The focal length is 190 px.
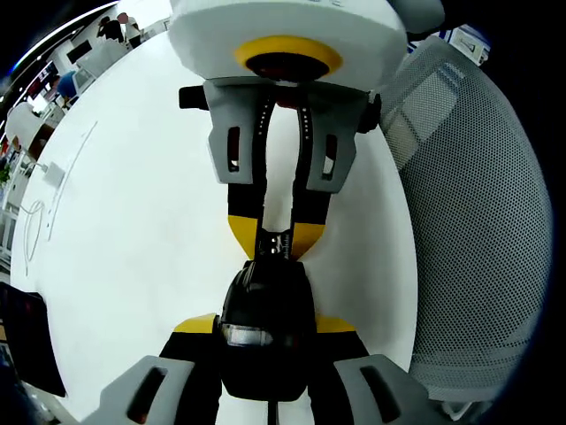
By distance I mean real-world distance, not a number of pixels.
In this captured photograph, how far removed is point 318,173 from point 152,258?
0.166 metres

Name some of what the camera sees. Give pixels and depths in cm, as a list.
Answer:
- black tape measure [265, 319]: 7.2 cm

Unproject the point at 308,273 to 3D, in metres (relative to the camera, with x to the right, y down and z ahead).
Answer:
(0.030, 0.041, 0.154)

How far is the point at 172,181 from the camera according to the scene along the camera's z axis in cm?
18.4

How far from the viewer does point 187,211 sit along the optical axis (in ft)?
0.566

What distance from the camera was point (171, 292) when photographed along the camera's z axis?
0.484 feet

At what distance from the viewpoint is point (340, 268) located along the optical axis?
155mm

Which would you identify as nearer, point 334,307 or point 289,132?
point 334,307

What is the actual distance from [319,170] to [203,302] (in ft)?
0.449

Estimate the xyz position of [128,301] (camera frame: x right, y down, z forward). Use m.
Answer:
(-0.149, 0.079, 0.142)

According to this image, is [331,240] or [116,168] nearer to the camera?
[331,240]

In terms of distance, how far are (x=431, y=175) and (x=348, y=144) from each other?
0.175 metres

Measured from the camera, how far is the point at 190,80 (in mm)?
262

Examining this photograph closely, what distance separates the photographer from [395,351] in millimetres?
126

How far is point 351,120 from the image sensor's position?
8.2 centimetres

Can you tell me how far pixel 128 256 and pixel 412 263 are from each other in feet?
0.980

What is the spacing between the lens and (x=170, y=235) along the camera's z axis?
0.165 meters

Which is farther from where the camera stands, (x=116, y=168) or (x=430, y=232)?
(x=116, y=168)
